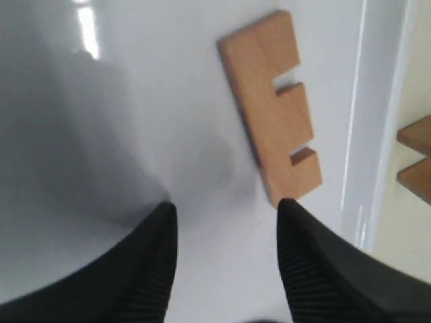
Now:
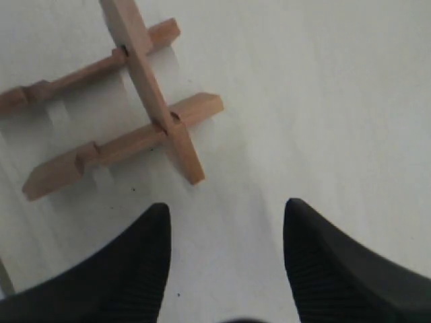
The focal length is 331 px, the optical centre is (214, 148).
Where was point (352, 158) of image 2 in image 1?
out of view
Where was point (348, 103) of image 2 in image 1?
out of view
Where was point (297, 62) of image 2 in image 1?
out of view
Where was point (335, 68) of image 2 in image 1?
out of view
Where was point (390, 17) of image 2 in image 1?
out of view
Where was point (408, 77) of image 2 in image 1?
out of view
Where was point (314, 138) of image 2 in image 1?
out of view
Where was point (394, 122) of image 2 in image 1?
out of view
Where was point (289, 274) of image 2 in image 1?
on the gripper
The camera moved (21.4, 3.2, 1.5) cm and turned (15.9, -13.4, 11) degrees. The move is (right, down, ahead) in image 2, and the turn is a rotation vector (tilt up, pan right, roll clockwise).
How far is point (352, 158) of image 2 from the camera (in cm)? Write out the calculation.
Same point in image 1: out of view, so can't triangulate
Depth by eye ≈ 17.7 cm
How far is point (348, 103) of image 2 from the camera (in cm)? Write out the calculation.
Same point in image 1: out of view, so can't triangulate
Depth by eye ≈ 17.4 cm
